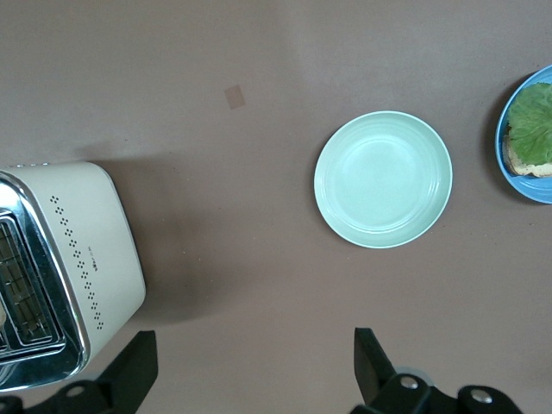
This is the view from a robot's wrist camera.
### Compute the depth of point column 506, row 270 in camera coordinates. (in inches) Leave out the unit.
20.8

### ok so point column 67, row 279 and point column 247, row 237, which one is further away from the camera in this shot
point column 247, row 237

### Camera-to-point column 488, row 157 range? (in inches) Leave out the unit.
19.5

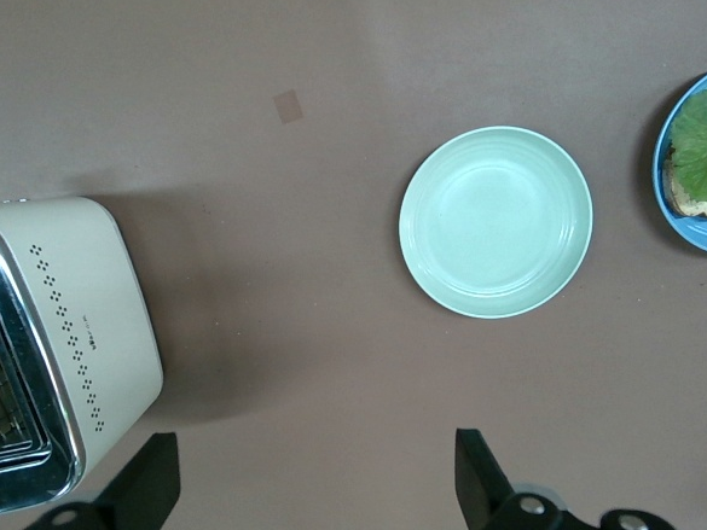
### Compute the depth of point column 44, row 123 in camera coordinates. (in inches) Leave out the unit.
19.3

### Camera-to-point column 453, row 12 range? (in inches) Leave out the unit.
18.3

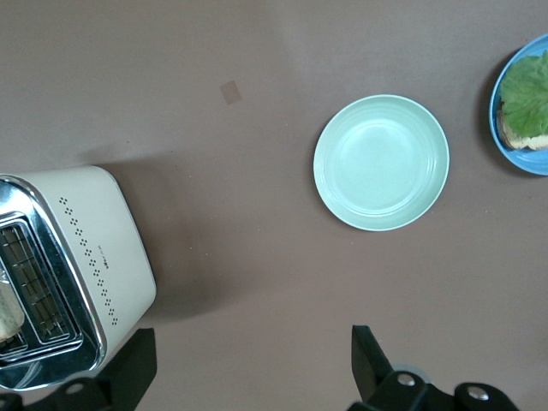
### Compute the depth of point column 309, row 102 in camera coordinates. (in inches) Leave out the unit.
19.4

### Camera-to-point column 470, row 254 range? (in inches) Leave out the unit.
21.1

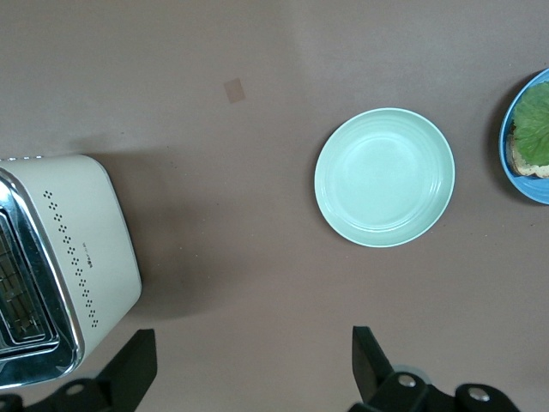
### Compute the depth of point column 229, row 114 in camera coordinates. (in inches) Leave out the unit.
18.8

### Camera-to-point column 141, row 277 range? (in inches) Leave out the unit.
21.0

